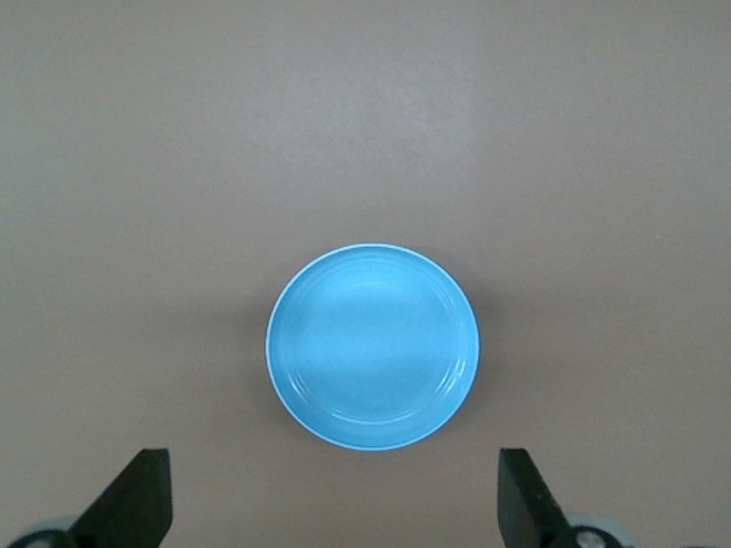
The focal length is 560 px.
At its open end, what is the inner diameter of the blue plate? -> 7 inches
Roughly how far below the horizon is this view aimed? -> 82°
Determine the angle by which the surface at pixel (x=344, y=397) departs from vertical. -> 88°
